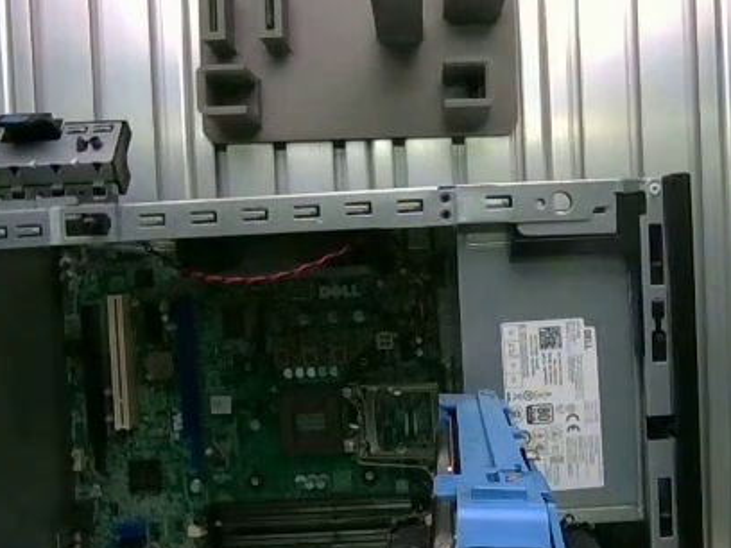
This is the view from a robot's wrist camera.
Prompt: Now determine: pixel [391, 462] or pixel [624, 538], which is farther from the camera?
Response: pixel [391, 462]

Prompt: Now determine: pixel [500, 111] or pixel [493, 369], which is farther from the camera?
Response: pixel [500, 111]

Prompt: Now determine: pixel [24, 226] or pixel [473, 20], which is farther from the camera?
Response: pixel [473, 20]

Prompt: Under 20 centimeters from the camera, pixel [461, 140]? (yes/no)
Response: no

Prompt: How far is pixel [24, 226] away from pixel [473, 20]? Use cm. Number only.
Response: 29.6

